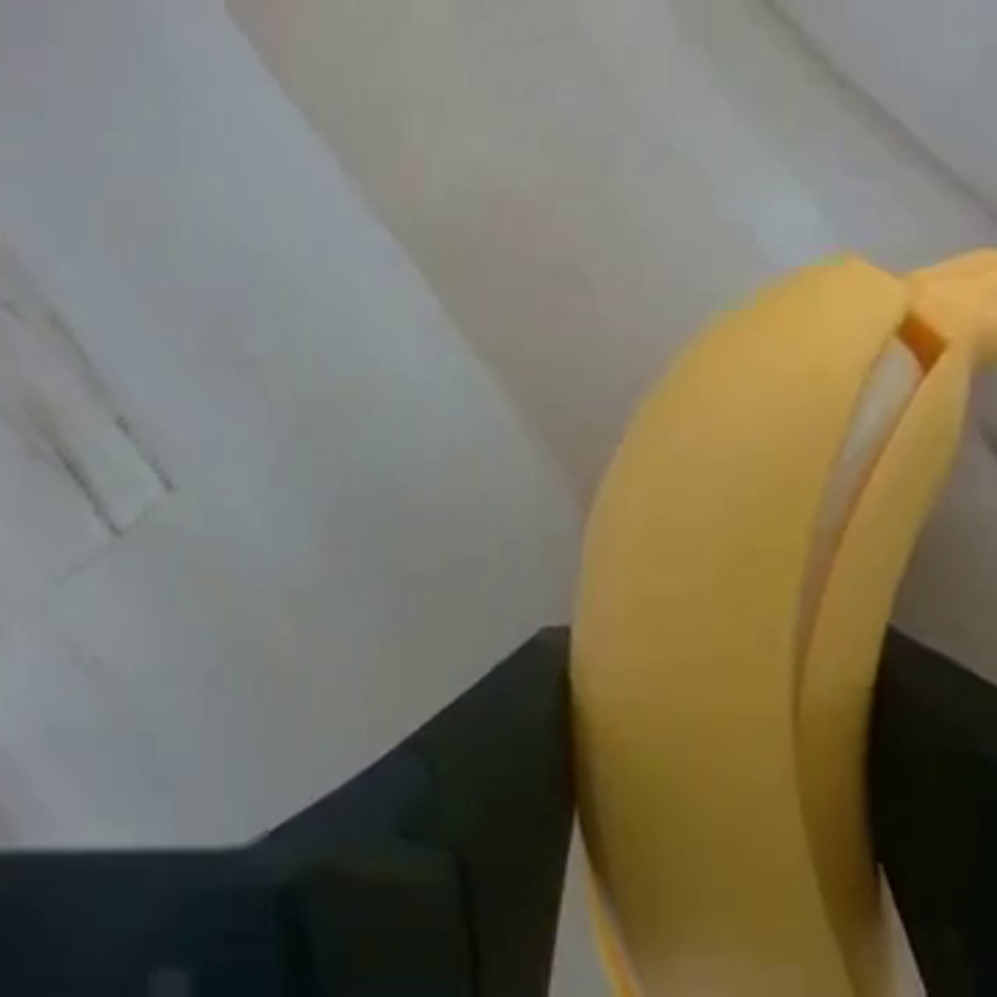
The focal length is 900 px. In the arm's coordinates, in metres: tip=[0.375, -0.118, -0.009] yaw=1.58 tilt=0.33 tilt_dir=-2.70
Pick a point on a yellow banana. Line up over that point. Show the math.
Yellow banana: pixel (749, 610)
Spot straight below the gripper: (713, 657)
Error right in the image ≈ 0.004 m
Error up in the image ≈ 0.011 m
Image right, in the arm's axes = (cos(yaw), sin(yaw)) = (cos(1.58), sin(1.58)) = (-0.009, 1.000)
Image up, in the arm's axes = (-sin(yaw), cos(yaw)) = (-1.000, -0.009)
Move = error right × image right + error up × image up = 0.004 × (-0.009, 1.000) + 0.011 × (-1.000, -0.009) = (-0.011, 0.004) m
New position = tip + move = (0.375, -0.118) + (-0.011, 0.004) = (0.364, -0.114) m
Distance to move = √((-0.011)² + 0.004²) = 0.012 m
Lined up already (within 0.02 m)? 0.012 < 0.02, so yes
